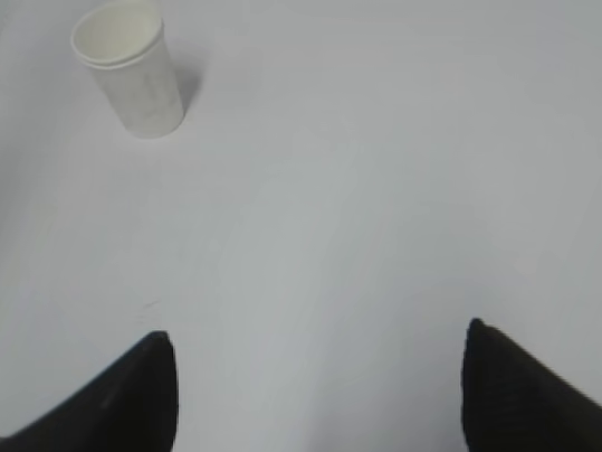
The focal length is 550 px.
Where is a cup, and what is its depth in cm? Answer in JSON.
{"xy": [130, 67], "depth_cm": 41.6}
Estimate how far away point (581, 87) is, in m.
0.488
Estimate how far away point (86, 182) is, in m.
0.454
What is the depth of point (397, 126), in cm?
47.3
